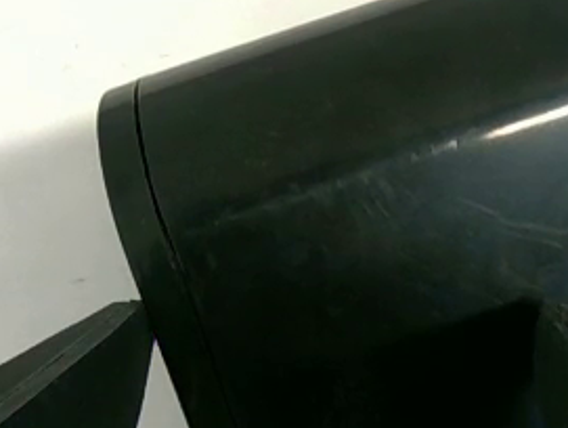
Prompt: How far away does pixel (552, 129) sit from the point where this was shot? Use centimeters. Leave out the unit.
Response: 14.3

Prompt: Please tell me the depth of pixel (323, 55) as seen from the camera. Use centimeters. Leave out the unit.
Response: 15.5

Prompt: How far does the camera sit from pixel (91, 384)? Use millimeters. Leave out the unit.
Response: 124

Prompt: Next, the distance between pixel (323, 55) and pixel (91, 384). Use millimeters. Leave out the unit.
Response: 72

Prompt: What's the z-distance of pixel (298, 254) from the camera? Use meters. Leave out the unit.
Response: 0.146

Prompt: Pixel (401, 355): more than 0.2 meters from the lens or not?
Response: No.

